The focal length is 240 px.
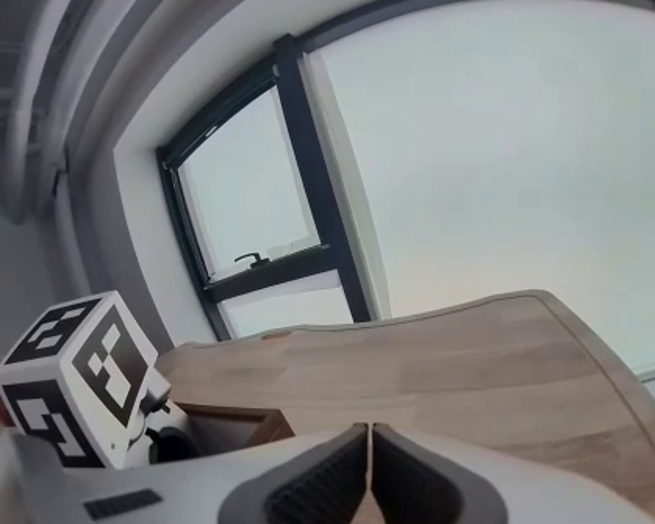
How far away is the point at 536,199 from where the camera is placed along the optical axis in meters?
0.616

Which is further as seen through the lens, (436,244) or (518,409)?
(436,244)

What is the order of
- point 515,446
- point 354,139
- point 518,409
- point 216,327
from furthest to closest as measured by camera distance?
point 216,327, point 354,139, point 518,409, point 515,446

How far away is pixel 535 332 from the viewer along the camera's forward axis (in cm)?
25.1

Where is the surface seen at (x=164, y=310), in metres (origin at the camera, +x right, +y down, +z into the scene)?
(-0.845, 0.216, 1.117)

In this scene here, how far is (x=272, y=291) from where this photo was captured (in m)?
1.141

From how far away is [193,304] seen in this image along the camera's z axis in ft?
4.133

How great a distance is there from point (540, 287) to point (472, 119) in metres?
0.643

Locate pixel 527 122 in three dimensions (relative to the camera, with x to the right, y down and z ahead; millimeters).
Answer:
(632, -507, 586)

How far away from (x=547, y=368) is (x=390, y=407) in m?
0.197

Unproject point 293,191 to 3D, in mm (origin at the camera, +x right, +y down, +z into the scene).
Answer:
(-148, -299, 1022)

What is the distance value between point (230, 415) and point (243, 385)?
28.3 centimetres

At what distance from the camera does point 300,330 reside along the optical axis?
63.0 cm

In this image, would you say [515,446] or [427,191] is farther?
[427,191]

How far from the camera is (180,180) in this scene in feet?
4.214

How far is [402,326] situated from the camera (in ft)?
1.466

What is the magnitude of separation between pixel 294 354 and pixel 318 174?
2.058 ft

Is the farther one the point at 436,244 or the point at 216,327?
the point at 216,327

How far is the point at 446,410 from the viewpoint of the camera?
19.3cm

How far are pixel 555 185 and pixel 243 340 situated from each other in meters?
1.171

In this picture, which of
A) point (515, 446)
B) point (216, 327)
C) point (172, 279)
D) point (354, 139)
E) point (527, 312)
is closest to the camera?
point (515, 446)

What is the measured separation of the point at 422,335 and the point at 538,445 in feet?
0.883

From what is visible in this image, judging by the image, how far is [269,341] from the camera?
0.627 metres
